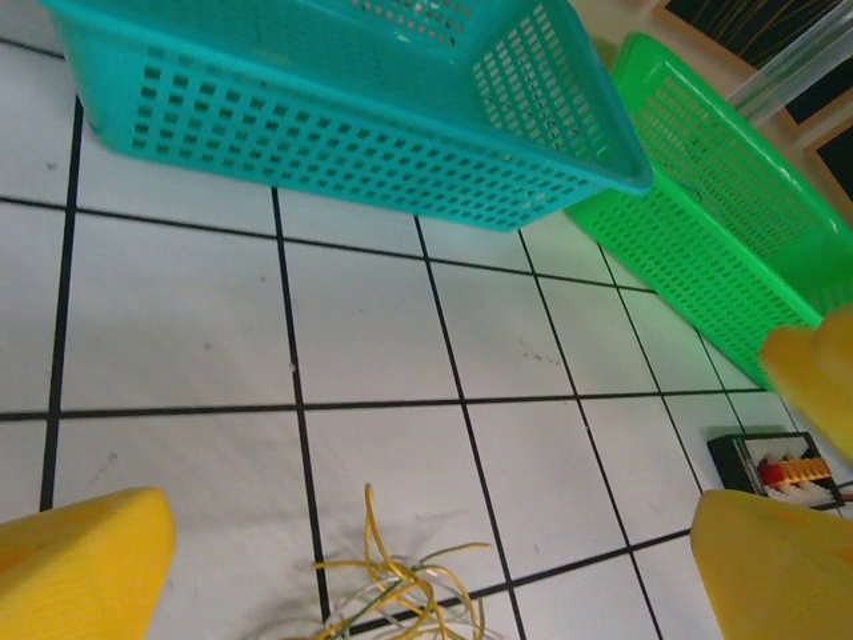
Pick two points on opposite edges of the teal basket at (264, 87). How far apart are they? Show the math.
True size ≈ 32.8 cm
Edge pixels: (87, 114), (625, 114)
Size in the image = 625 − 87 = 538 px
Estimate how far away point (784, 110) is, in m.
0.687
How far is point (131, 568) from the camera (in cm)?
8.2
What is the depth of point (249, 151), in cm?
26.9
